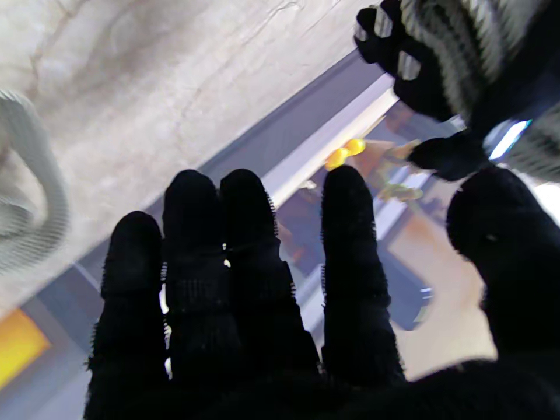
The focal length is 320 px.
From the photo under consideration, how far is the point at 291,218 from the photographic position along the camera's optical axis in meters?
0.481

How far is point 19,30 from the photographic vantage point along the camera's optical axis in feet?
0.543

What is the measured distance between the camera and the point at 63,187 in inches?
8.25

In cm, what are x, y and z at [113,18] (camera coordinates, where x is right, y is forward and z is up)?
(-10.8, 20.3, 12.5)

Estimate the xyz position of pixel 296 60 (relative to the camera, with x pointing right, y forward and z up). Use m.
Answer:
(0.025, 0.491, 0.230)

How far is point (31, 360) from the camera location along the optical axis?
350 mm

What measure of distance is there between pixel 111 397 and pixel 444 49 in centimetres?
17.0

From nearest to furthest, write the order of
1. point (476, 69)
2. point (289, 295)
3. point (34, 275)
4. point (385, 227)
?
point (289, 295)
point (476, 69)
point (34, 275)
point (385, 227)

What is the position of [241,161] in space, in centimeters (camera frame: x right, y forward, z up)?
(-6.2, 51.9, 7.8)

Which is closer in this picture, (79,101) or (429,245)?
(79,101)

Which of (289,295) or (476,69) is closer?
(289,295)

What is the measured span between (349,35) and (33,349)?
68.4cm

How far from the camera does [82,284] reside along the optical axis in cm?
39.7

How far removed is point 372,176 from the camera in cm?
54.2

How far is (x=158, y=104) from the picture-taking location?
1.005 ft

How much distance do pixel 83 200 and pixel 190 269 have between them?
30.0cm

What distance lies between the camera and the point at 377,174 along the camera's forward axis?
54.6cm

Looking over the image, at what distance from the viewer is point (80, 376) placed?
13.79 inches

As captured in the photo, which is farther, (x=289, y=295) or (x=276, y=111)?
(x=276, y=111)

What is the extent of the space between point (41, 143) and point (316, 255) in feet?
1.151

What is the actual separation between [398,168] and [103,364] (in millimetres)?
552

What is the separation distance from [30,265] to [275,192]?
33.3 centimetres

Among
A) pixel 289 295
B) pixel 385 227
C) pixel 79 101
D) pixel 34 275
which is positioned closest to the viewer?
pixel 289 295
